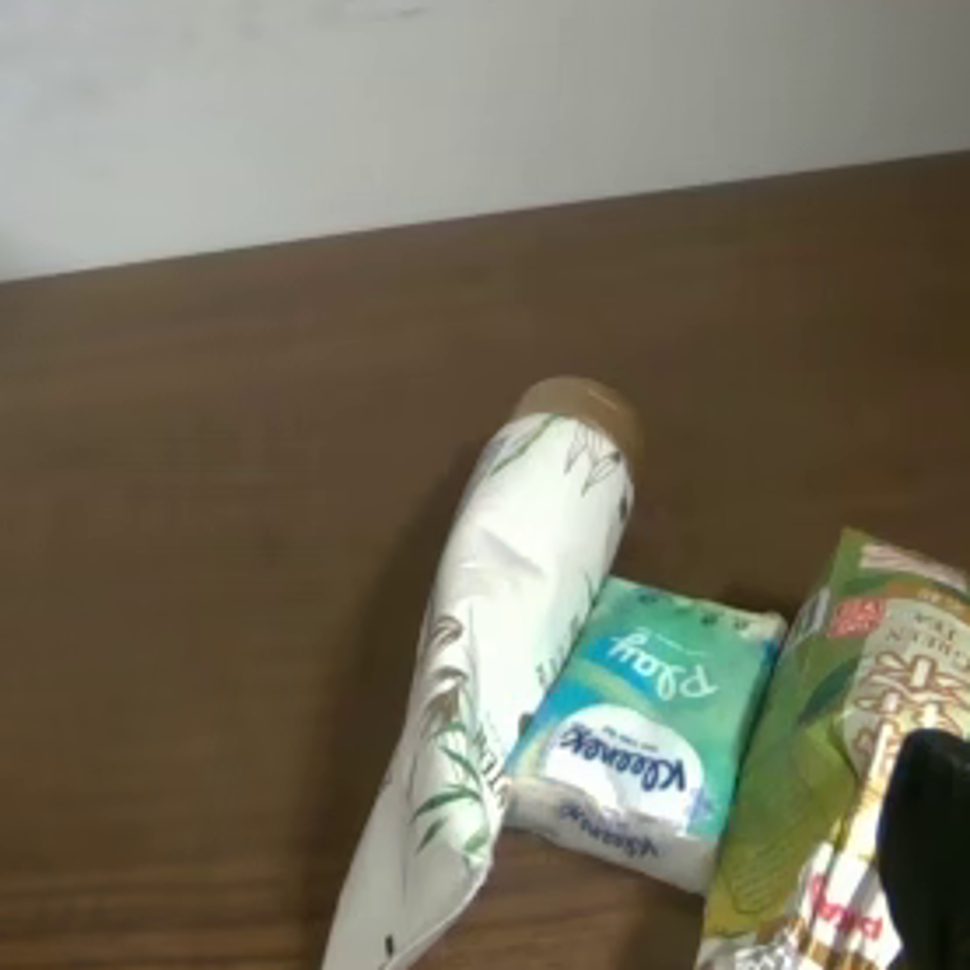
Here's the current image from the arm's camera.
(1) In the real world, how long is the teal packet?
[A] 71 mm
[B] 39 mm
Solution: A
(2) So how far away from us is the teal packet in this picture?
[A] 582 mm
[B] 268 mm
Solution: B
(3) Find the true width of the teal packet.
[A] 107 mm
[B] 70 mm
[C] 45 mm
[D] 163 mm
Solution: C
